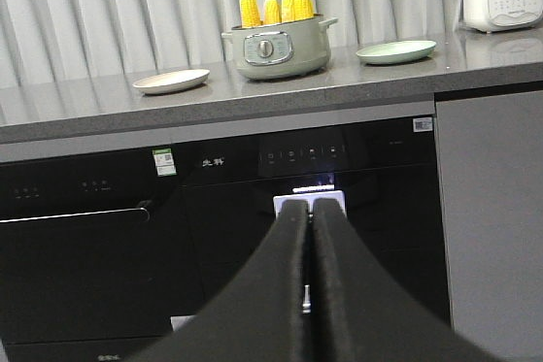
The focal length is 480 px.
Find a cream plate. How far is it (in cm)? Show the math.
Location: (192, 81)
Edge pixels: (135, 88), (207, 76)
Size in the image = √((207 − 135)² + (88 − 76)²) = 73 px
Real size ≈ 18.0 cm
Depth = focal length × real size / size in the image = 480 × 18.0 / 73 = 118.4 cm
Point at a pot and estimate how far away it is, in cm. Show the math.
Location: (286, 49)
Edge pixels: (234, 55), (327, 41)
Size in the image = √((327 − 234)² + (55 − 41)²) = 94 px
Real size ≈ 23.3 cm
Depth = focal length × real size / size in the image = 480 × 23.3 / 94 = 119.0 cm
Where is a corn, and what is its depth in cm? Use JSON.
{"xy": [249, 12], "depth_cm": 123.7}
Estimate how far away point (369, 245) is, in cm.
113.1
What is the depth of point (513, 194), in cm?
105.8
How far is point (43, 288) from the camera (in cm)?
124.3
